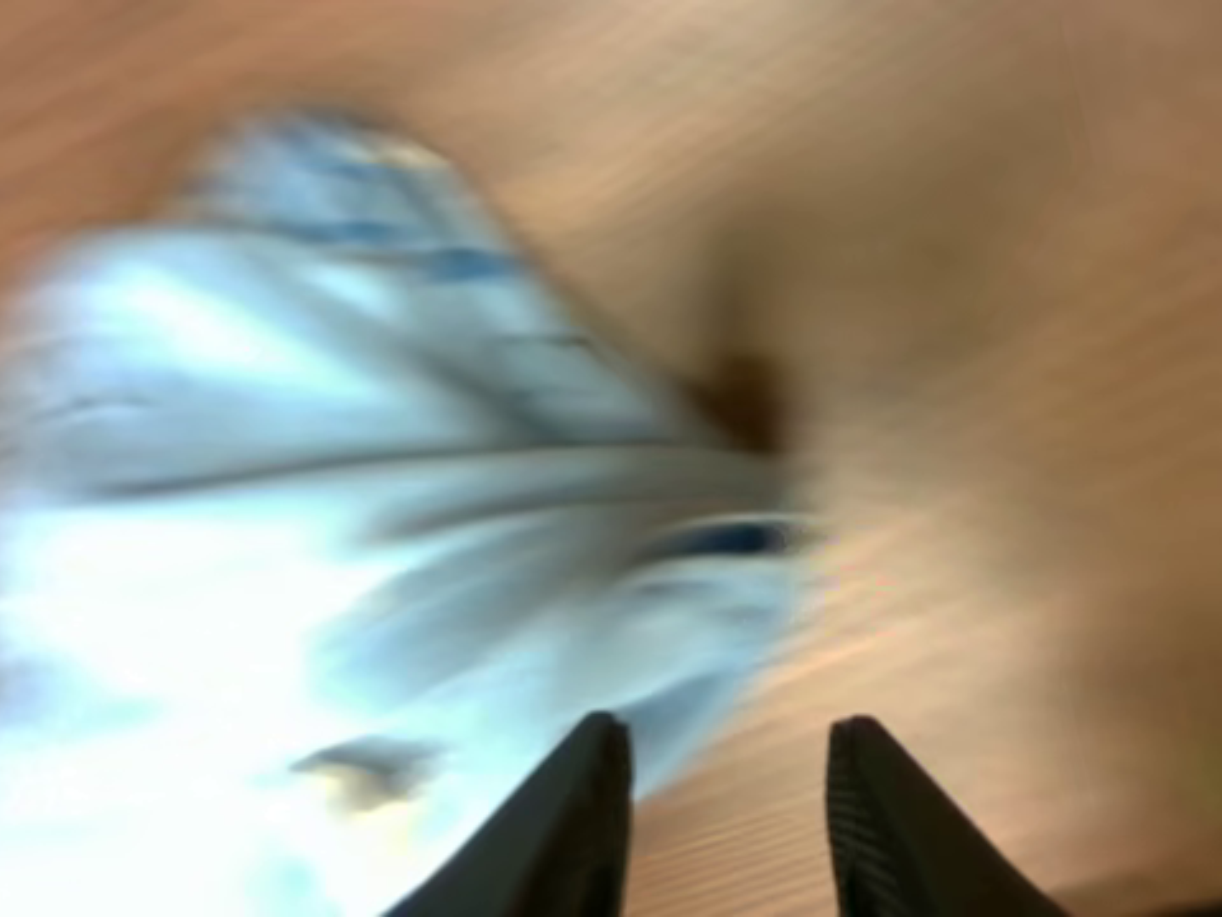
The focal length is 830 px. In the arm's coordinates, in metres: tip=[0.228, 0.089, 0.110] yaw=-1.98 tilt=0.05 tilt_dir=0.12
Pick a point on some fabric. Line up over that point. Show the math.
Fabric: pixel (362, 533)
Spot straight below the gripper: (741, 412)
Error right in the picture ≈ -0.076 m
Error up in the picture ≈ -0.009 m
Picture right, in the arm's axes = (cos(yaw), sin(yaw)) = (cos(-1.98), sin(-1.98)) = (-0.398, -0.917)
Picture up, in the arm's axes = (-sin(yaw), cos(yaw)) = (0.917, -0.398)
Move = error right · picture right + error up · picture up = -0.076 · (-0.398, -0.917) + (-0.009) · (0.917, -0.398) = (0.022, 0.073) m
New position = tip + move = (0.228, 0.089) + (0.022, 0.073) = (0.250, 0.162) m
Distance to move = √(0.022² + 0.073²) = 0.076 m
Lined up before moving (within 0.02 m)? 0.076 ≥ 0.02, so no
